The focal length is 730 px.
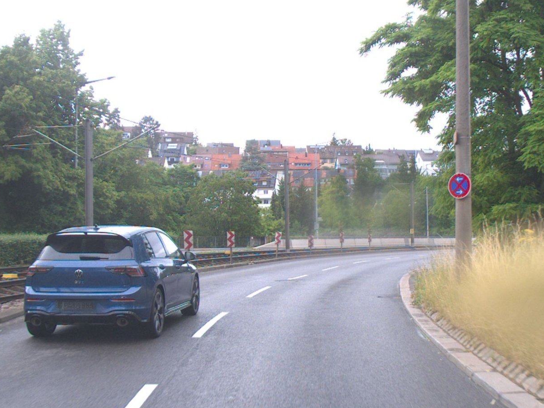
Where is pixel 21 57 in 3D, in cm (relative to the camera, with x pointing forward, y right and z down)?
(4782, -1610, -896)

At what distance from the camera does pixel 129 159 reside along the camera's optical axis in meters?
62.0

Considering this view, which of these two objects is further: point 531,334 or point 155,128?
point 155,128

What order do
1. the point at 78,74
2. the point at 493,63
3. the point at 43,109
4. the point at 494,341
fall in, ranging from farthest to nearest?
the point at 78,74, the point at 43,109, the point at 493,63, the point at 494,341

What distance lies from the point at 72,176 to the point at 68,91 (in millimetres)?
5507

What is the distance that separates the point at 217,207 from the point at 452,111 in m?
44.5

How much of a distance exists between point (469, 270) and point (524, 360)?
4.60 metres

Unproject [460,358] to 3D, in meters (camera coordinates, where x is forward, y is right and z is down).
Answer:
(8.11, 2.13, 1.67)

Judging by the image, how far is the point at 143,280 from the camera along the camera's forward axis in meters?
9.11

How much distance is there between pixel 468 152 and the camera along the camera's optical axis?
85.2ft

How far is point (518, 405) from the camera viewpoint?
5980mm

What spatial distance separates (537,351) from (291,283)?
13.3 meters

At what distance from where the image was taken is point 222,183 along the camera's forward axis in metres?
67.1

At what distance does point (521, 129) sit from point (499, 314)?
2025cm

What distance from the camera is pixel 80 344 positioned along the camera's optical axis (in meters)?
9.13

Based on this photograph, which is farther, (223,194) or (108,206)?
(223,194)

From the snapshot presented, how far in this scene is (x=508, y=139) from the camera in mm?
25297

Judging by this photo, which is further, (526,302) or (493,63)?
(493,63)

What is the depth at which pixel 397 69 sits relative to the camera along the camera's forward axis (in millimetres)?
25484

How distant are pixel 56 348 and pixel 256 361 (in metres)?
2.47

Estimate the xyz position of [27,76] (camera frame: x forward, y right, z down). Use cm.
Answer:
(4831, -1591, -792)

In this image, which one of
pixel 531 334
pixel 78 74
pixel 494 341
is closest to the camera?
pixel 531 334

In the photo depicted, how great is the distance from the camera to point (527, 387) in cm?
646
